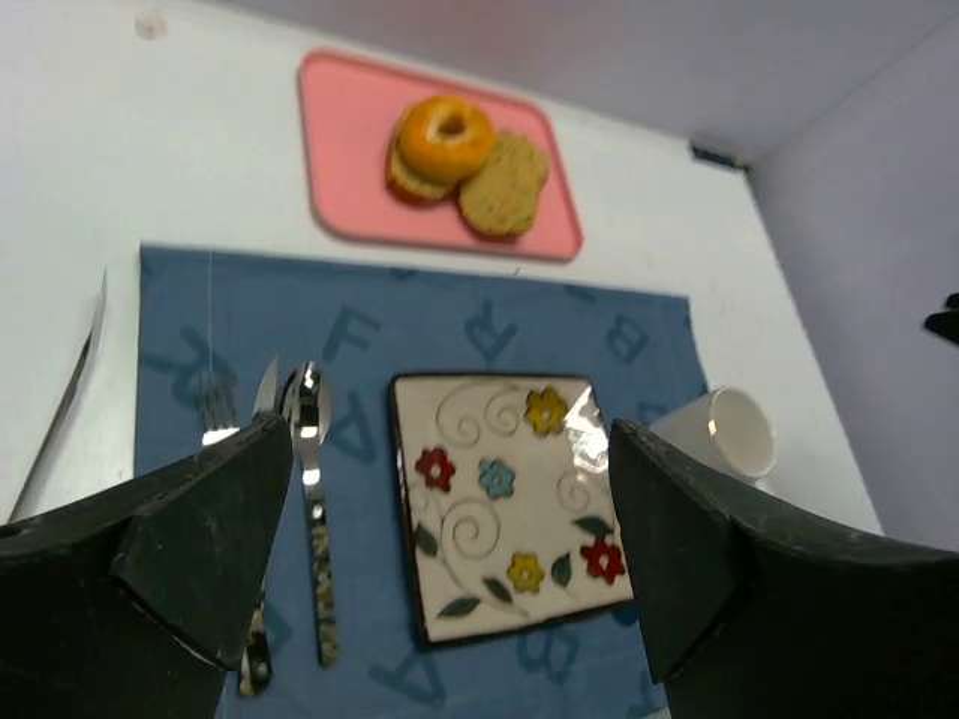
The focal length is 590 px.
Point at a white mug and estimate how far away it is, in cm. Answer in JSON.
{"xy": [724, 430], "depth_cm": 54.6}
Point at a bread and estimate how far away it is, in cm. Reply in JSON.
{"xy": [501, 195], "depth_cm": 59.4}
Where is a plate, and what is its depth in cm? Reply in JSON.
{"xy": [514, 547], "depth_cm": 48.7}
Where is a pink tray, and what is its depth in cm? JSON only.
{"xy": [354, 98], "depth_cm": 60.3}
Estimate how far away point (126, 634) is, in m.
0.080
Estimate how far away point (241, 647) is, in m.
0.122
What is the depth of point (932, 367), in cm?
75.9
